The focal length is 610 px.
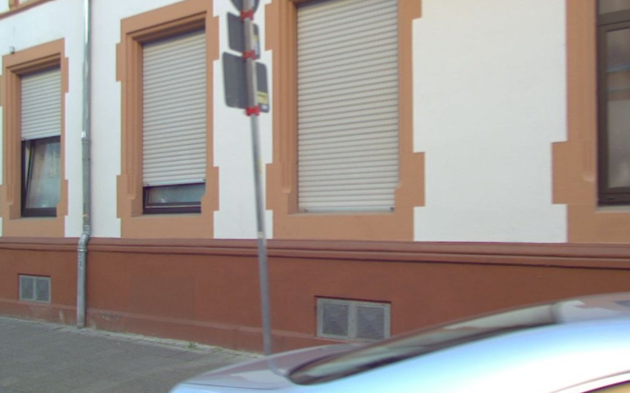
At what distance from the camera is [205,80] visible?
7.04 metres

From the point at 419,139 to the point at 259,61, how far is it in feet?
7.36

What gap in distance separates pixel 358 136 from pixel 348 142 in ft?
0.46

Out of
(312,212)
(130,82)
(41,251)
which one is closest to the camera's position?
(312,212)

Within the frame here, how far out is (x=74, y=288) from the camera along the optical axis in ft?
26.3

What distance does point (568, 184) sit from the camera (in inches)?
200

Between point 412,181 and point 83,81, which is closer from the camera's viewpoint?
point 412,181

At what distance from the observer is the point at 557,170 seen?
5.12 metres

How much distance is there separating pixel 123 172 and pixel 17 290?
2822 mm

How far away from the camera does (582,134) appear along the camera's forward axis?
5056 mm

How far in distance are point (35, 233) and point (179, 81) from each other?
3.31 metres

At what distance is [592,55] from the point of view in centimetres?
505

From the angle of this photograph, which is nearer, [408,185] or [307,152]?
[408,185]

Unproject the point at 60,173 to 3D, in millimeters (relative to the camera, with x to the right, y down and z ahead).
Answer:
(-3991, -344, 9183)

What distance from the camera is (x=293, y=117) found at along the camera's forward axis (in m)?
6.55

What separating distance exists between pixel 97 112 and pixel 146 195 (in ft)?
4.27

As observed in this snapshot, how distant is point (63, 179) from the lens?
8987mm

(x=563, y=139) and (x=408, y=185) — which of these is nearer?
(x=563, y=139)

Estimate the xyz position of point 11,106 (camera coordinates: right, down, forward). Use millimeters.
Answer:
(-4746, -1374, 9094)

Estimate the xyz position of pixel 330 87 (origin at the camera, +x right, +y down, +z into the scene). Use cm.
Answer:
(15, -110, 641)

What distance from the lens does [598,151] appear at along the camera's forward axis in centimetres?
504

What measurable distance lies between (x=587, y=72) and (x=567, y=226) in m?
1.18

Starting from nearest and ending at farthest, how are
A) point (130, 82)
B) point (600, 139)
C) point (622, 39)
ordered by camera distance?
1. point (600, 139)
2. point (622, 39)
3. point (130, 82)
